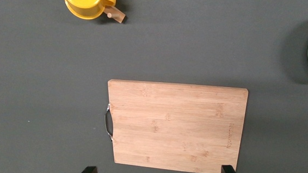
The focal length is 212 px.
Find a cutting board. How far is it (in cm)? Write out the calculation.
Pixel: (177, 126)
Edges: (112, 123), (241, 132)
Size in the image = √((241 - 112)² + (132 - 123)²) = 129 px
Physical size ≈ 32.6 cm
Depth = focal length × physical size / size in the image = 212 × 32.6 / 129 = 53.6 cm
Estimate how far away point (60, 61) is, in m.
0.523
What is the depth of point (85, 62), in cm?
51.5
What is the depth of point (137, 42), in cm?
48.2
